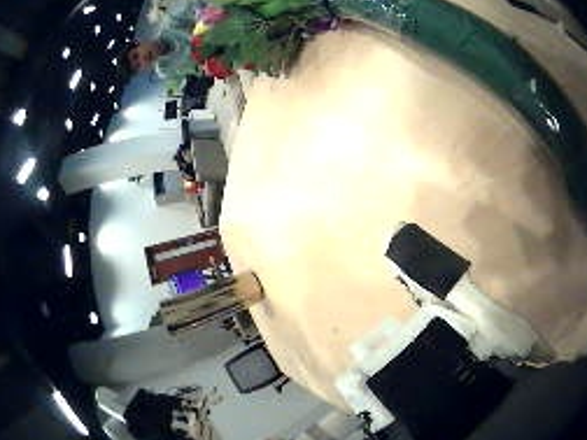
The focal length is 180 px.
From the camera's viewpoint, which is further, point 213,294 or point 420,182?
point 213,294

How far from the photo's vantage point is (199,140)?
2.666 meters

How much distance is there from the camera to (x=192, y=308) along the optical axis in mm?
389

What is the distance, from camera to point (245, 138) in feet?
1.243

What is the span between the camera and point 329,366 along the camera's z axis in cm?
29.9

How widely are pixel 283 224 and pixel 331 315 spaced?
0.554ft

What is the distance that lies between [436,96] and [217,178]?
2903 mm

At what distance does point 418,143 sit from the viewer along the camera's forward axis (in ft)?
0.351

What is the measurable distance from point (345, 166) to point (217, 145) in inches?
125.80

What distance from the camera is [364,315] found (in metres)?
0.192

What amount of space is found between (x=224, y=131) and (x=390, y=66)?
3145mm

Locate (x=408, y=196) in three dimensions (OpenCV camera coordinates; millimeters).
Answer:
(93, -19, 124)

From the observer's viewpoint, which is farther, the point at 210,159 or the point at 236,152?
the point at 210,159

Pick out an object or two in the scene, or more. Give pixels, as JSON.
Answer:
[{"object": "stem", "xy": [501, 68]}]

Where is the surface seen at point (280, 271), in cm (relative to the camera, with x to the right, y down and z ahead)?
(-2.8, 10.6, 36.1)

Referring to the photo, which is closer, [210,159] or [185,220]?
[210,159]

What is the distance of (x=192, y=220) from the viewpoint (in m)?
3.887

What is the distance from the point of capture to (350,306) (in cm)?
20.9
